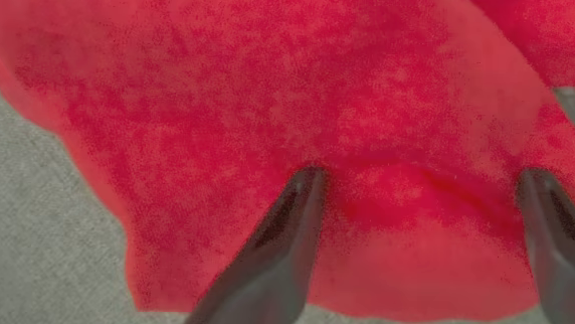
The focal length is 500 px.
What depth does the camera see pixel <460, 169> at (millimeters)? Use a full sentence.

Pixel <460, 169> has a depth from the camera of 107 mm.

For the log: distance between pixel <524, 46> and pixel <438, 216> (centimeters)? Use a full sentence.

The direct distance between pixel <524, 46> and pixel <438, 216> works out to 4 cm.

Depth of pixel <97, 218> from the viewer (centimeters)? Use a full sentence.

The camera is separated from pixel <97, 218> by 17 cm.

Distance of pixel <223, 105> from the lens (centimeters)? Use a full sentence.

The distance between the lens and pixel <223, 105> is 11 cm.

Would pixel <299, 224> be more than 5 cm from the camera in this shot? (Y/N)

Y

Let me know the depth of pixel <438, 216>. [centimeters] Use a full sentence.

Seen from the camera, pixel <438, 216> lies at a depth of 11 cm.

